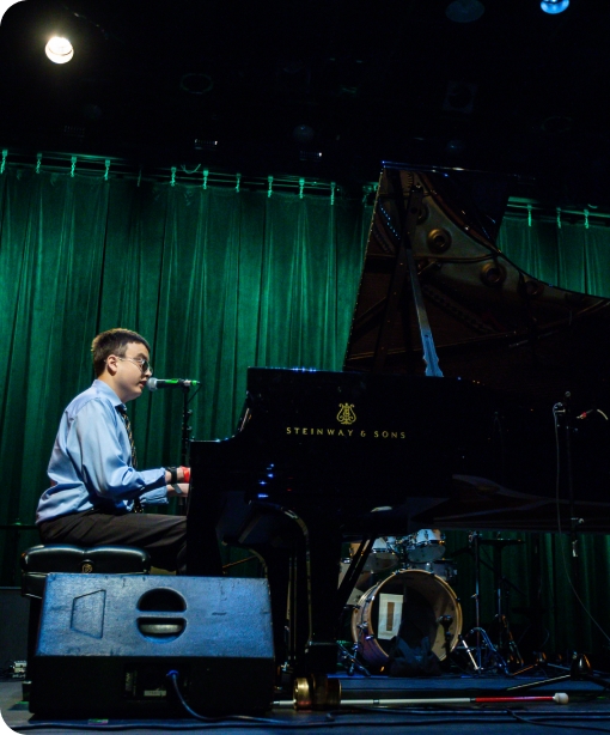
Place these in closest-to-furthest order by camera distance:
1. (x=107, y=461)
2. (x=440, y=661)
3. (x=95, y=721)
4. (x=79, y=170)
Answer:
(x=95, y=721) → (x=107, y=461) → (x=440, y=661) → (x=79, y=170)

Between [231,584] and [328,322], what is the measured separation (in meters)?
4.95

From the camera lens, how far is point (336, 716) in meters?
2.45

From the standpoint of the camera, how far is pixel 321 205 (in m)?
7.59

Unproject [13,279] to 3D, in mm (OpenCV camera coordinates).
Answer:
(-2513, -759, 6988)

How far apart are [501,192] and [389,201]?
573 millimetres

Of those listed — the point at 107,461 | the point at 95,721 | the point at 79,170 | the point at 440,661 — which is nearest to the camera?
the point at 95,721

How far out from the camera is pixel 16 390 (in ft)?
22.3

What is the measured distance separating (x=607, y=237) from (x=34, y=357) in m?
5.50

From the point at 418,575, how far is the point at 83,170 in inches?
181

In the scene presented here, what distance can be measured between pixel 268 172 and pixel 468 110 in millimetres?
1802

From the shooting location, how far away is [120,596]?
7.76 feet

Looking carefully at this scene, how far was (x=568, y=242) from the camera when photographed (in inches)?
311

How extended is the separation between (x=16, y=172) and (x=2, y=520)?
305 centimetres

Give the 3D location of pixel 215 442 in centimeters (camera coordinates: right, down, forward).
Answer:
(-29, 25, 266)

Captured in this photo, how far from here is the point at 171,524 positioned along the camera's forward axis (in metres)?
3.41

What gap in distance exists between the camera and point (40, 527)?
135 inches

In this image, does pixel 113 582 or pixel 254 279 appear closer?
pixel 113 582

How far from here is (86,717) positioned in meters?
2.25

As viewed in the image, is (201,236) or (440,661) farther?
(201,236)

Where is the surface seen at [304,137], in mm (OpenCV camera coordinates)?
(-5, -1933, 6797)

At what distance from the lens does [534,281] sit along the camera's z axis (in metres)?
4.04

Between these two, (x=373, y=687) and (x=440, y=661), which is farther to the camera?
(x=440, y=661)
